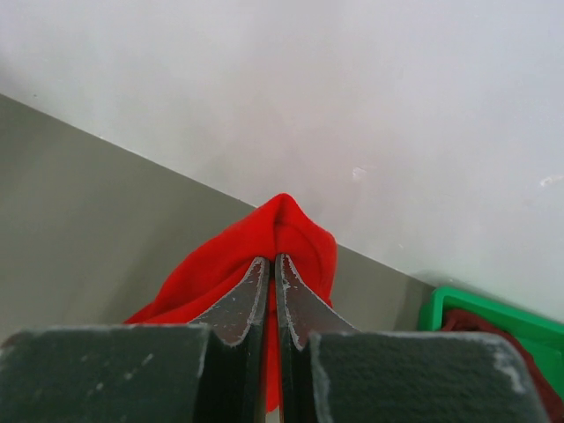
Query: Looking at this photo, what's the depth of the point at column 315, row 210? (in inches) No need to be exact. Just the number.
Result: 18
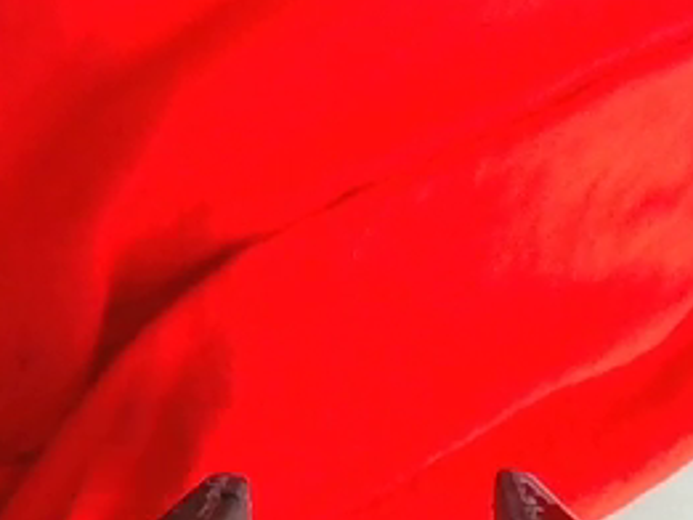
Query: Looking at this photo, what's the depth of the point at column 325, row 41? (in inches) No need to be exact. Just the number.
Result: 6
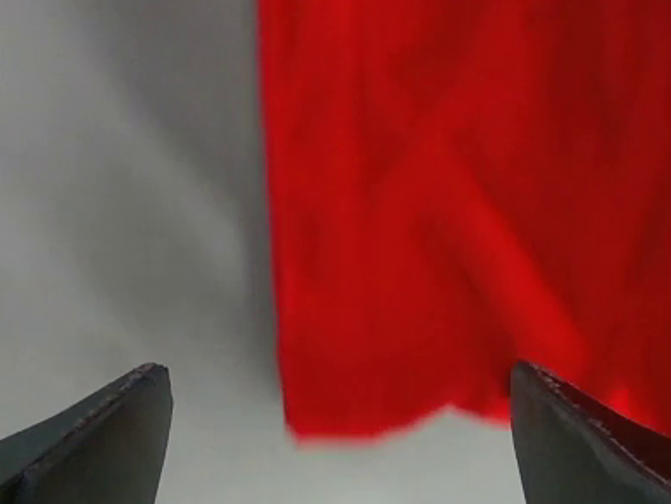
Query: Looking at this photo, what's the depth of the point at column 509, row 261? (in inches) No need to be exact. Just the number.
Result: 7
